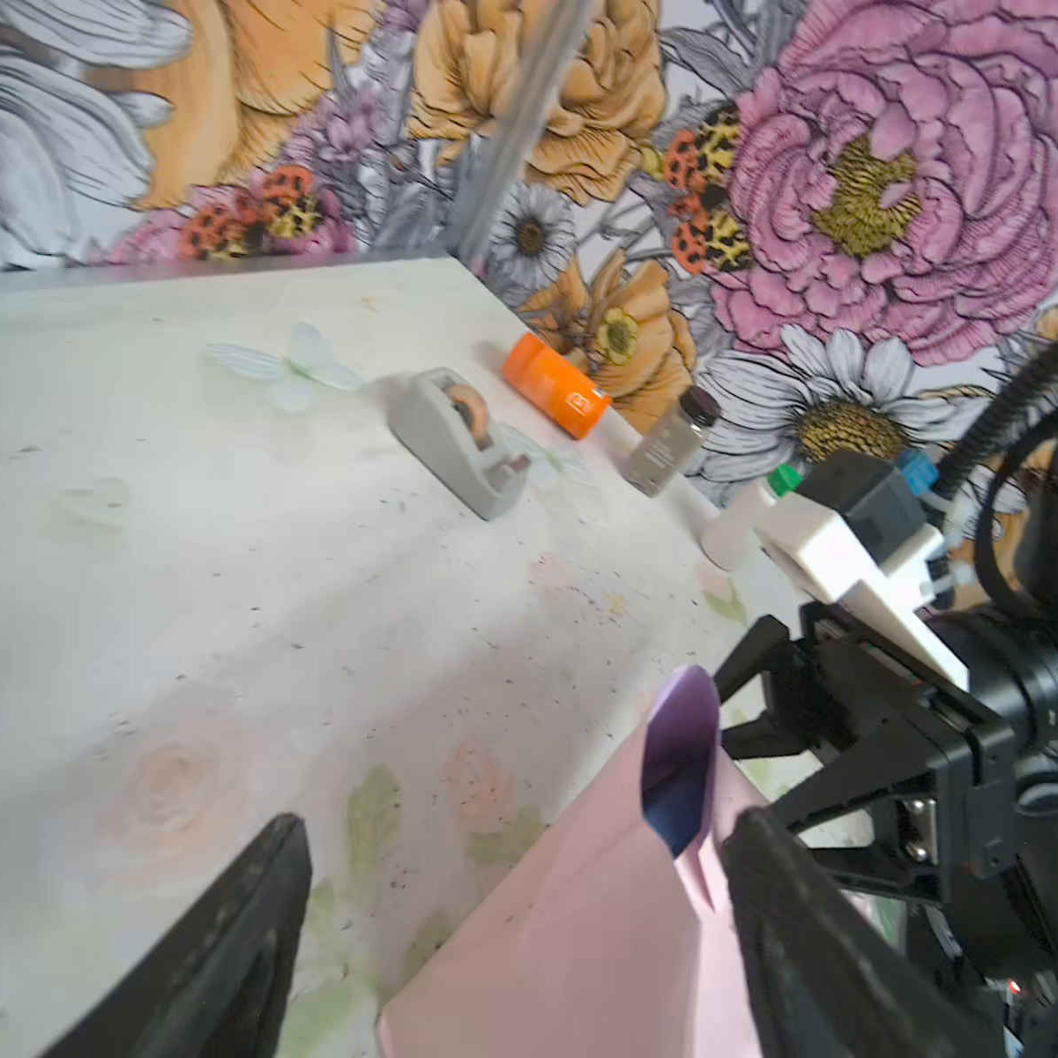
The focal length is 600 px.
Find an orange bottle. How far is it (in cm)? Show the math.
Position in the image: (547, 380)
Endpoints: (512, 350), (597, 421)
Size in pixels = √((597 − 512)² + (421 − 350)²) = 111 px
True size ≈ 10.7 cm
Distance from the camera = focal length × true size ÷ size in pixels = 600 × 10.7 ÷ 111 = 57.8 cm
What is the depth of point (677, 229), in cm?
68.1
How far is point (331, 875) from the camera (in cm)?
27.5
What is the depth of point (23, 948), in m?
0.215
